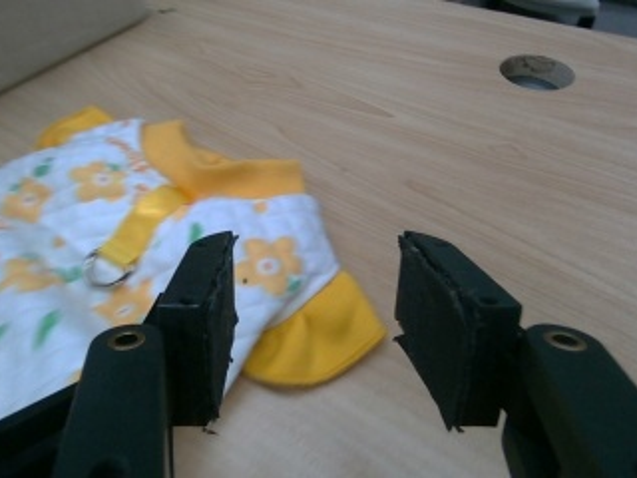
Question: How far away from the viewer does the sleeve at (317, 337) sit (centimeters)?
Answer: The sleeve at (317, 337) sits about 17.6 cm away.

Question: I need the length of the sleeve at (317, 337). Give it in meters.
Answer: Approximately 0.054 m.

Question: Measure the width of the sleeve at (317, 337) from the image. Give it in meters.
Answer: Maybe 0.029 m.

